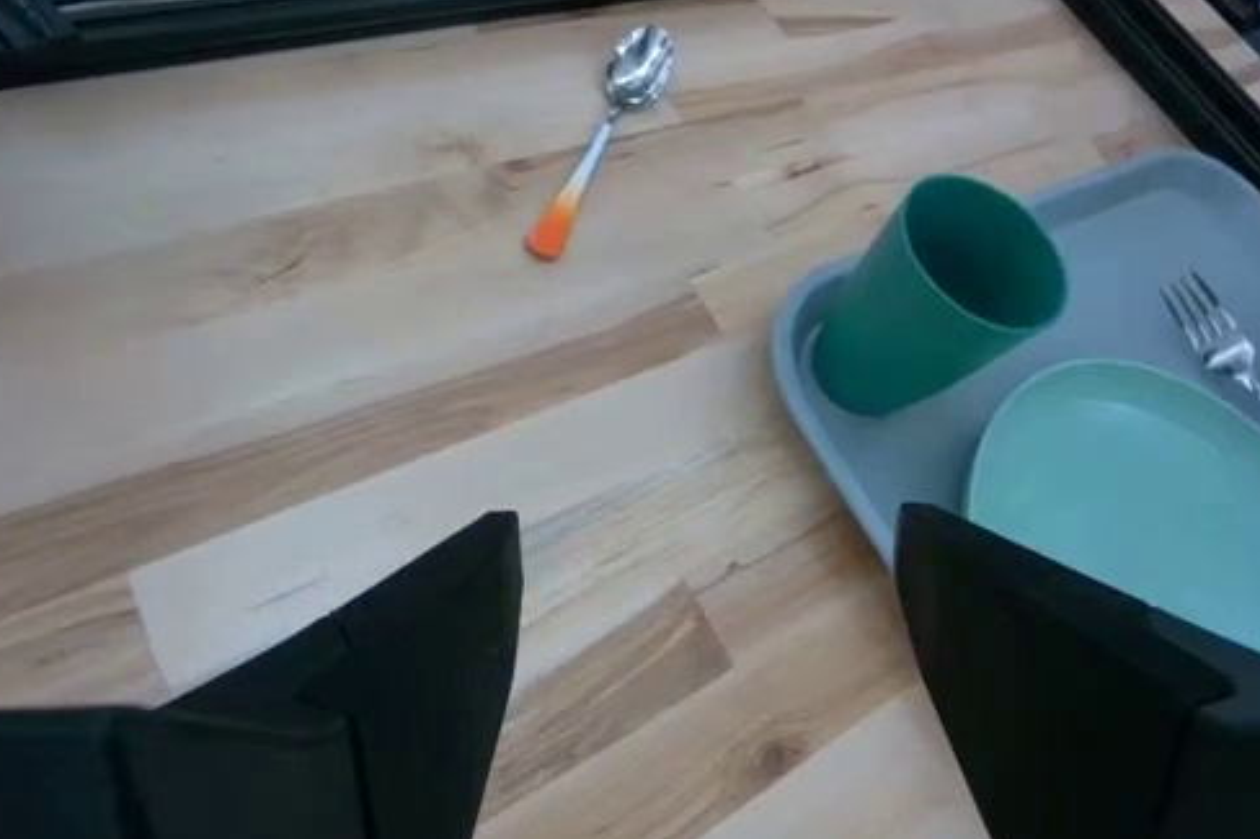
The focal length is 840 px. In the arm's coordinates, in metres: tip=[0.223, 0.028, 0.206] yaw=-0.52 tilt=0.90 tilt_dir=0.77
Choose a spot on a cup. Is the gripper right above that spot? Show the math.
Cup: pixel (917, 334)
Where the gripper would land: (452, 738)
Gap right in the image ≈ 0.155 m
Gap up in the image ≈ 0.146 m
Image right, in the arm's axes = (cos(yaw), sin(yaw)) = (cos(-0.52), sin(-0.52)) = (0.868, -0.497)
Image up, in the arm's axes = (-sin(yaw), cos(yaw)) = (0.497, 0.868)
Move = gap right · image right + gap up · image up = 0.155 · (0.868, -0.497) + 0.146 · (0.497, 0.868) = (0.207, 0.050) m
Goal = tip + move = (0.223, 0.028) + (0.207, 0.050) = (0.430, 0.078) m
Distance to move = √(0.207² + 0.050²) = 0.213 m
Lined up (within 0.02 m)? 0.213 ≥ 0.02, so no
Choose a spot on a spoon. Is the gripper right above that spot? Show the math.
Spoon: pixel (641, 63)
Where the gripper would land: (452, 738)
Gap right in the image ≈ 0.065 m
Gap up in the image ≈ 0.349 m
Image right, in the arm's axes = (cos(yaw), sin(yaw)) = (cos(-0.52), sin(-0.52)) = (0.868, -0.497)
Image up, in the arm's axes = (-sin(yaw), cos(yaw)) = (0.497, 0.868)
Move = gap right · image right + gap up · image up = 0.065 · (0.868, -0.497) + 0.349 · (0.497, 0.868) = (0.230, 0.271) m
Goal = tip + move = (0.223, 0.028) + (0.230, 0.271) = (0.453, 0.299) m
Distance to move = √(0.230² + 0.271²) = 0.355 m
Lined up (within 0.02 m)? 0.355 ≥ 0.02, so no
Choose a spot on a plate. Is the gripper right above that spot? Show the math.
Plate: pixel (1129, 481)
Where the gripper would land: (452, 738)
Gap right in the image ≈ 0.334 m
Gap up in the image ≈ 0.135 m
Image right, in the arm's axes = (cos(yaw), sin(yaw)) = (cos(-0.52), sin(-0.52)) = (0.868, -0.497)
Image up, in the arm's axes = (-sin(yaw), cos(yaw)) = (0.497, 0.868)
Move = gap right · image right + gap up · image up = 0.334 · (0.868, -0.497) + 0.135 · (0.497, 0.868) = (0.357, -0.049) m
Goal = tip + move = (0.223, 0.028) + (0.357, -0.049) = (0.580, -0.021) m
Distance to move = √(0.357² + (-0.049)²) = 0.360 m
Lined up (within 0.02 m)? 0.360 ≥ 0.02, so no
